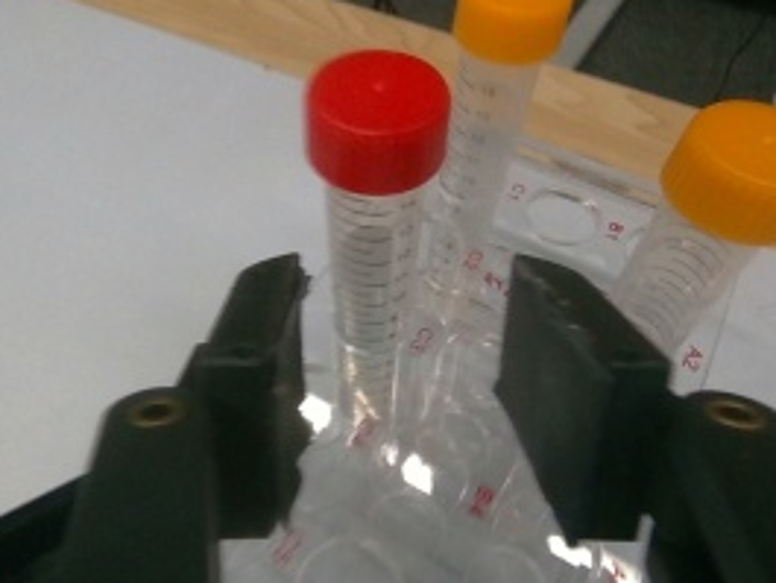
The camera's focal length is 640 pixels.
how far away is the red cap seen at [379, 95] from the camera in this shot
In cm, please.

That's 8.8 cm.

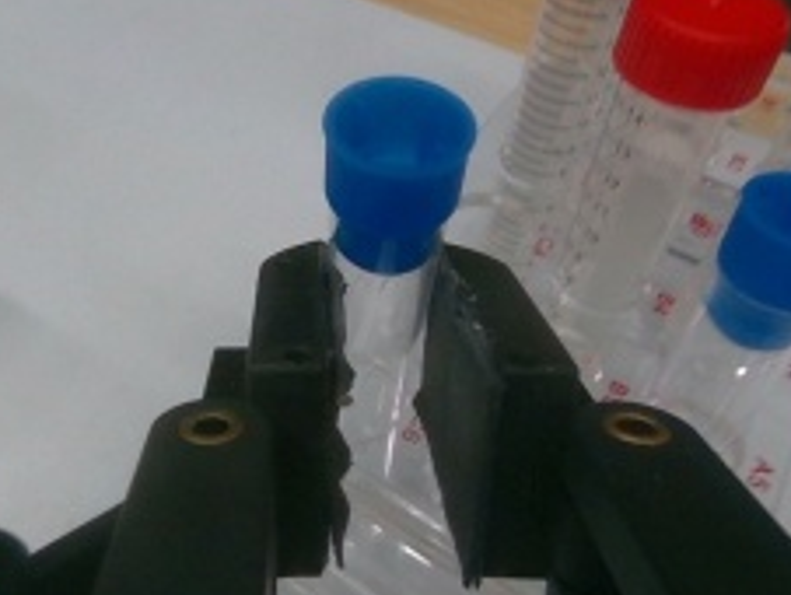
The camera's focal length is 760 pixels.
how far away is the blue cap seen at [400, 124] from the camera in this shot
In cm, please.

That's 7.1 cm.

